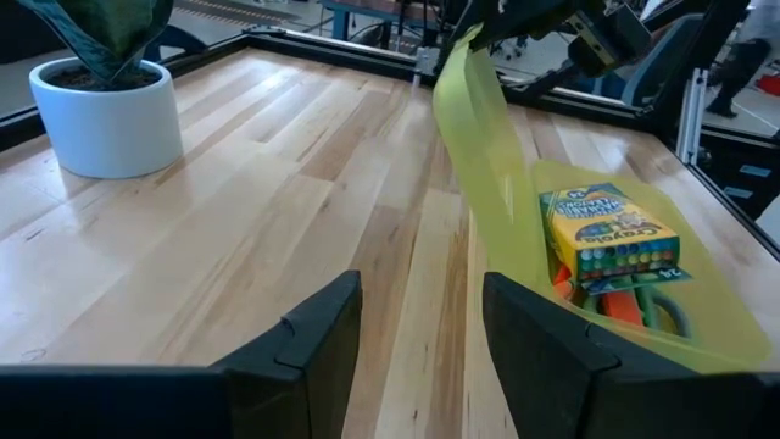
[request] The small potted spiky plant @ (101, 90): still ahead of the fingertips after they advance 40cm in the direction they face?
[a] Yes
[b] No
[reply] [b] No
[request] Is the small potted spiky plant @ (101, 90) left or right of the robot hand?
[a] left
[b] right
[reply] [a] left
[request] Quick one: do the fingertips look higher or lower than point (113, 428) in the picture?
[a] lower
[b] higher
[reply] [b] higher
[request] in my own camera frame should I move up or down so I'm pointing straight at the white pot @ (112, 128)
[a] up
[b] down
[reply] [a] up
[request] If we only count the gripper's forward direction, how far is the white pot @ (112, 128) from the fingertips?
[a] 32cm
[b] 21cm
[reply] [b] 21cm
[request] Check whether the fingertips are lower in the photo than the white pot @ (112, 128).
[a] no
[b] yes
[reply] [b] yes
